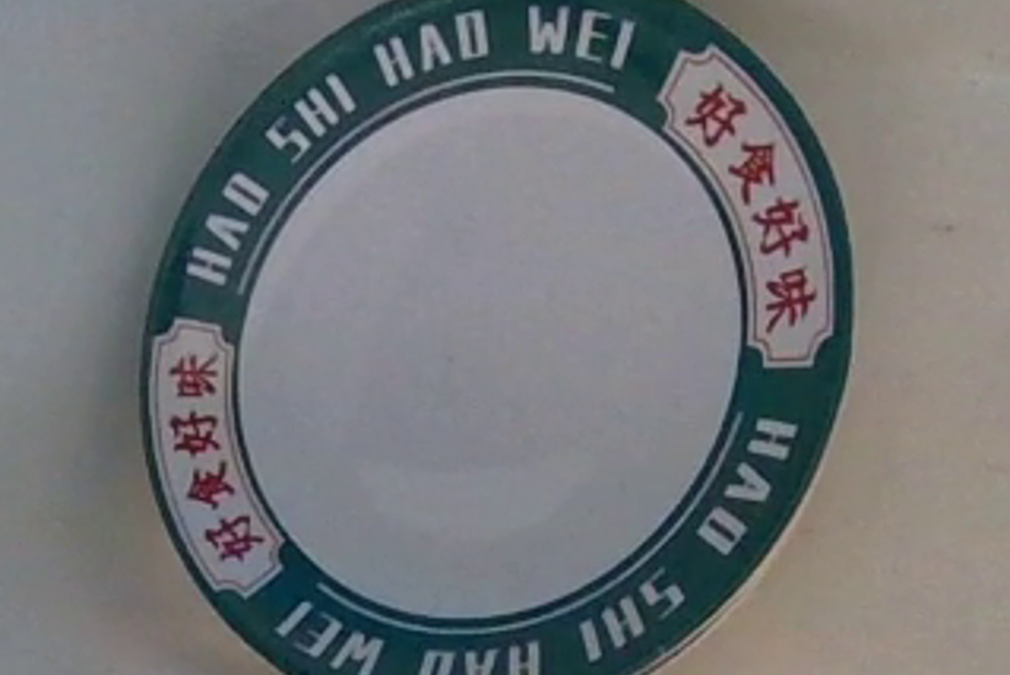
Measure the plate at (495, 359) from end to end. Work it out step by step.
True size ≈ 17.8 cm
Edge pixels: (281, 670), (713, 21)
Size in the image = √((713 - 281)² + (670 - 21)²) = 780 px
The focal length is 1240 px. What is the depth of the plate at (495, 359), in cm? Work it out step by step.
Distance from the camera = focal length × true size / size in the image = 1240 × 17.8 / 780 = 28.3 cm
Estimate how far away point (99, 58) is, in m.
0.313
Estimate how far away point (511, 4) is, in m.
0.295
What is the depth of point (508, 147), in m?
0.300
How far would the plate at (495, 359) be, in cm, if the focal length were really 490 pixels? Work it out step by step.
Distance from the camera = focal length × true size / size in the image = 490 × 17.8 / 780 = 11.2 cm
